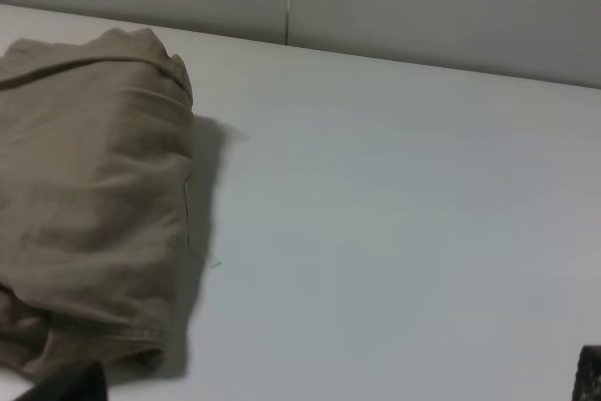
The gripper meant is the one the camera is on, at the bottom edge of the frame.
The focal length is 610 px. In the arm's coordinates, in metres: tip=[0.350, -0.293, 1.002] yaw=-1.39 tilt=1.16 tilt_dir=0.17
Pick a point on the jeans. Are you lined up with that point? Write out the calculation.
Jeans: pixel (89, 199)
Spot straight below the gripper: below the image
Gap right in the image ≈ -0.134 m
Gap up in the image ≈ 0.224 m
Image right, in the arm's axes = (cos(yaw), sin(yaw)) = (cos(-1.39), sin(-1.39)) = (0.180, -0.984)
Image up, in the arm's axes = (-sin(yaw), cos(yaw)) = (0.984, 0.180)
Move = gap right * image right + gap up * image up = -0.134 * (0.180, -0.984) + 0.224 * (0.984, 0.180) = (0.196, 0.172) m
Target = tip + move = (0.350, -0.293) + (0.196, 0.172) = (0.546, -0.121) m
Distance to move = sqrt(0.196^2 + 0.172^2) = 0.261 m
Lined up (within 0.02 m)? 0.261 >= 0.02, so no
